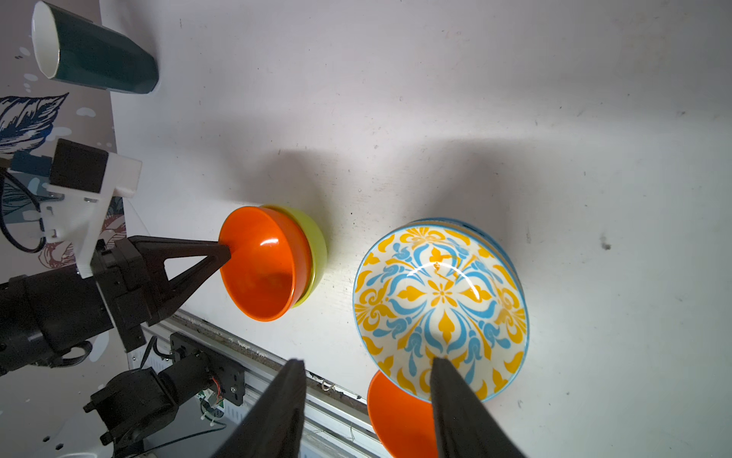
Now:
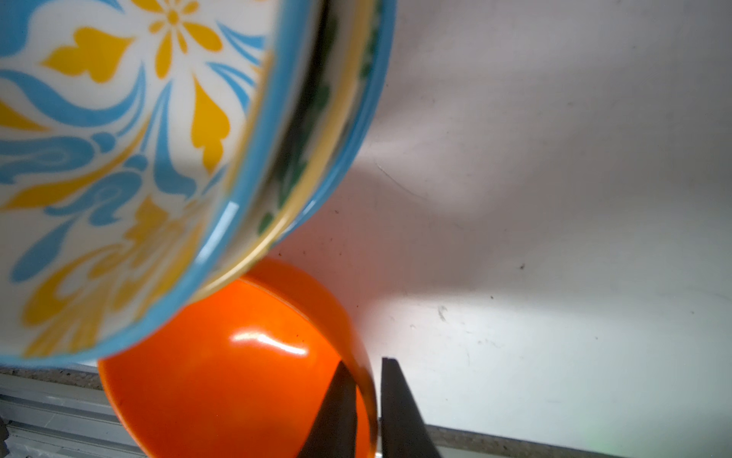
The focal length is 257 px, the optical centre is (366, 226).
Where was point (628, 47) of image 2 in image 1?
[621, 312]
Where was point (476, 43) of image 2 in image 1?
[548, 291]
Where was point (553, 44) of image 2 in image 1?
[585, 302]
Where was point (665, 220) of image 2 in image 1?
[646, 392]
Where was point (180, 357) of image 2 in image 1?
[389, 387]
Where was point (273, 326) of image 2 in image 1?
hidden
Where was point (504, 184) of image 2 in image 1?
[558, 350]
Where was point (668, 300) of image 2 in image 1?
[652, 435]
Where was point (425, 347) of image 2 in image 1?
[506, 417]
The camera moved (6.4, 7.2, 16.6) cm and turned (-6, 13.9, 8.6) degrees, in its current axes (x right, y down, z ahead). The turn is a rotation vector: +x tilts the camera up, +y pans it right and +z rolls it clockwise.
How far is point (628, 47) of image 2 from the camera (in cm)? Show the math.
In image 1: (621, 312)
Lens distortion: small, but non-square pixels can throw off triangulation
Estimated depth ≈ 8.9 cm
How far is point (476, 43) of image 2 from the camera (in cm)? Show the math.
In image 1: (548, 291)
Lens distortion: small, but non-square pixels can throw off triangulation
Estimated depth ≈ 9.6 cm
